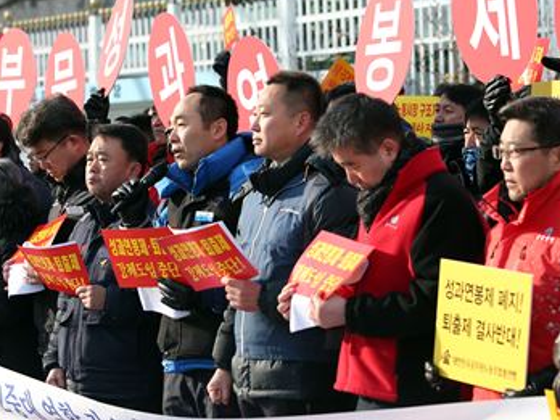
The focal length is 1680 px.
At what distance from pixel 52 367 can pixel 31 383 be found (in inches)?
14.7

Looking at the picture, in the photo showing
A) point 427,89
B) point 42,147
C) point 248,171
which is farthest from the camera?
point 427,89

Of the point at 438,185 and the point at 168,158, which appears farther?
the point at 168,158

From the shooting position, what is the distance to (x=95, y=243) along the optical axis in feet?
22.5

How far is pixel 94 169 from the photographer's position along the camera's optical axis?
271 inches

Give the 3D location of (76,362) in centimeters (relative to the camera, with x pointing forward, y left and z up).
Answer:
(675, 82, -61)

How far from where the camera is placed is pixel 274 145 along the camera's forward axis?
5.96m

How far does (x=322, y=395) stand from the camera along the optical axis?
18.7 feet

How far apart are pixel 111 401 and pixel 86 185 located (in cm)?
116

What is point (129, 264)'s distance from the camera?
619 cm

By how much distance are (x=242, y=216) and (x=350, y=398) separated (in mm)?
789

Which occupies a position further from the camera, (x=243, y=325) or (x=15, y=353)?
(x=15, y=353)

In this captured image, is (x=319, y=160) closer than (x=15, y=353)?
Yes

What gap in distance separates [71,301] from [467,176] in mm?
1888

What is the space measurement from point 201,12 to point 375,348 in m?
15.7

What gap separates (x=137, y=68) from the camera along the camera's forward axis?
864 inches

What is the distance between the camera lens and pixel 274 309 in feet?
18.5

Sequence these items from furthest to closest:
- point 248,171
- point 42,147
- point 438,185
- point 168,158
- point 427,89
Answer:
point 427,89, point 168,158, point 42,147, point 248,171, point 438,185

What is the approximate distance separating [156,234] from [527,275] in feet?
6.24

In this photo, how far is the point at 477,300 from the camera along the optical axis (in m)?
4.68

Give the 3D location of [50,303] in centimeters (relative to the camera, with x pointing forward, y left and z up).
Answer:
(727, 99, -40)

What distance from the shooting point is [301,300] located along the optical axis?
527 cm

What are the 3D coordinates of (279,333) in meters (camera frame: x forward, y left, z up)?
(5.67, 0.00, -0.42)
